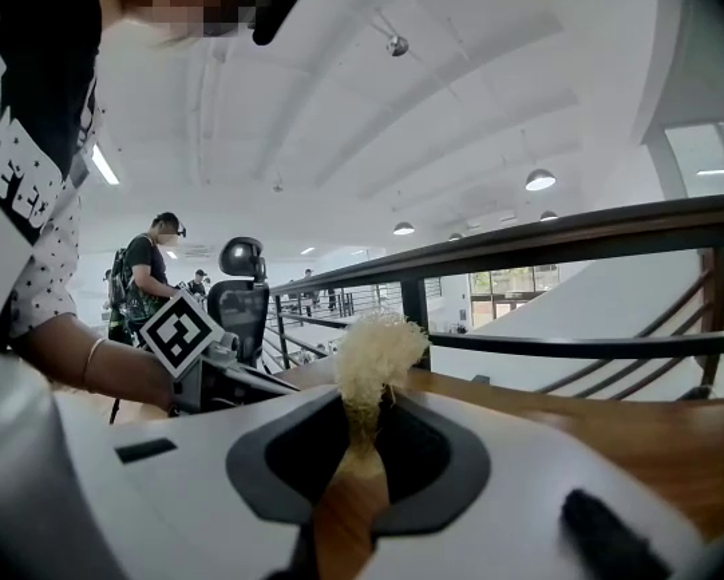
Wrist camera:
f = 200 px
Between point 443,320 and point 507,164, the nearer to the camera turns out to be point 507,164.
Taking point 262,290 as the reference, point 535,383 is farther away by 0.29 meters.
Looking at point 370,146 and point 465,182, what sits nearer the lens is point 370,146.
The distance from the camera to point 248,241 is 0.86 meters.
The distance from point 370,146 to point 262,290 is 3.96 meters.
